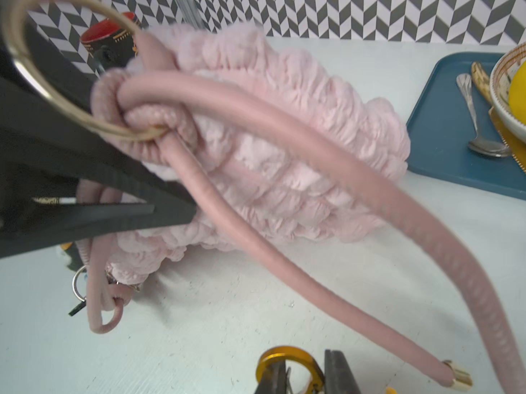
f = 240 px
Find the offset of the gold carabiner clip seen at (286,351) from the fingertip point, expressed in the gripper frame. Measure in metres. left: 0.003 meters, up: 0.006 meters, back: 0.000 meters
